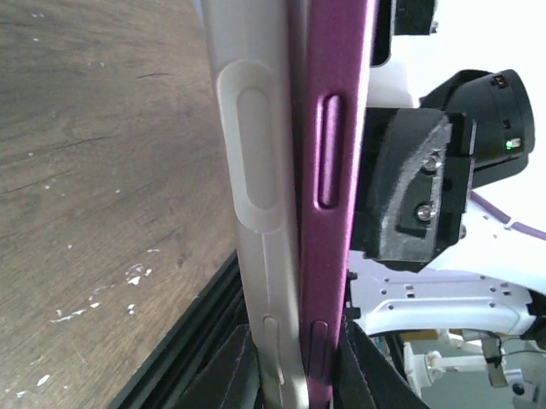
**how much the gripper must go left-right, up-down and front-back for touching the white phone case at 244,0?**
Approximately 8mm left, 75mm up and 10mm back.

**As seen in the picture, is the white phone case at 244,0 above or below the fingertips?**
In the picture, the white phone case at 244,0 is above the fingertips.

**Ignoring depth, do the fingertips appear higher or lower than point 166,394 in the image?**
In the image, the fingertips appear higher than point 166,394.

